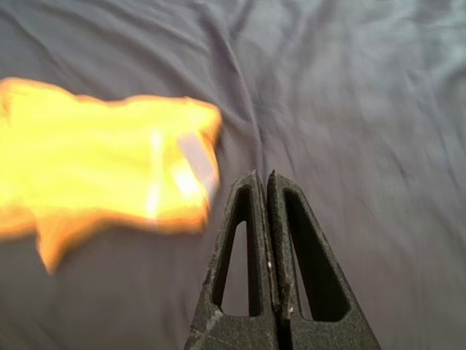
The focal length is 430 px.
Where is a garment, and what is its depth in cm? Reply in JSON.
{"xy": [64, 160], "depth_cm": 45.6}
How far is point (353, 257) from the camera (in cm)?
41.4
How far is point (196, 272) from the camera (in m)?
0.427
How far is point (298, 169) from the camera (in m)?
0.472
